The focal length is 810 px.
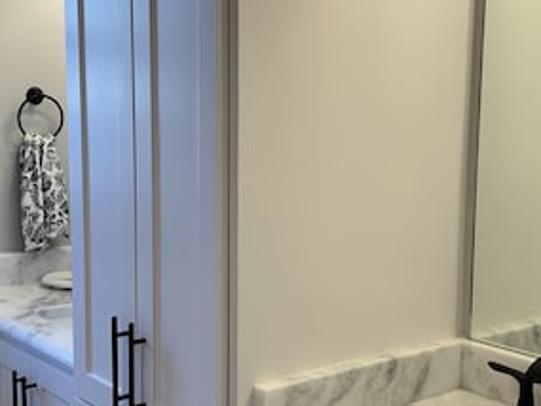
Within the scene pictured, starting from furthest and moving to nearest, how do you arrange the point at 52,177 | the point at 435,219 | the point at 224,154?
the point at 52,177
the point at 435,219
the point at 224,154

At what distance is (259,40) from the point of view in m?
1.40

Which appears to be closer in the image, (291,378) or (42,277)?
(291,378)

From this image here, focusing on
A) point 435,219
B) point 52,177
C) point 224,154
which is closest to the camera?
point 224,154

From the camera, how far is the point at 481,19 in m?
1.74

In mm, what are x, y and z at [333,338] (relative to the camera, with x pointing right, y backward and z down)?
(123, -1577, 267)

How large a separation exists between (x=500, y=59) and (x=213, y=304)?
32.8 inches

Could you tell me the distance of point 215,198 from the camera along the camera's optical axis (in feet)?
4.65

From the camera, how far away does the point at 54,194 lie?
286cm

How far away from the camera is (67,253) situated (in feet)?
9.87

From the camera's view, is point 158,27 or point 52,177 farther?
point 52,177

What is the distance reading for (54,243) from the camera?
297cm

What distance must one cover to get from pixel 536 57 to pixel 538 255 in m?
0.43

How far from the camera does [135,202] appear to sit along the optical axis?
1641 millimetres

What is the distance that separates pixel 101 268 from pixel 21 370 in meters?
0.69

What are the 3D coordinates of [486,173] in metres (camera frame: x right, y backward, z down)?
(0.48, -1.77, -0.06)

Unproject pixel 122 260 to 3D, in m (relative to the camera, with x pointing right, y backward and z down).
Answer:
(-0.31, -1.70, 0.12)

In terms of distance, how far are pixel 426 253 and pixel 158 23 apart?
0.73 meters

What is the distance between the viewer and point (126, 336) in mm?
1692

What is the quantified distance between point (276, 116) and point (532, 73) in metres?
0.65

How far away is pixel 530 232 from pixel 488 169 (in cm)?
17

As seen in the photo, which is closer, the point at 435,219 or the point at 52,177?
the point at 435,219

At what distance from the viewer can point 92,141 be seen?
1779 millimetres
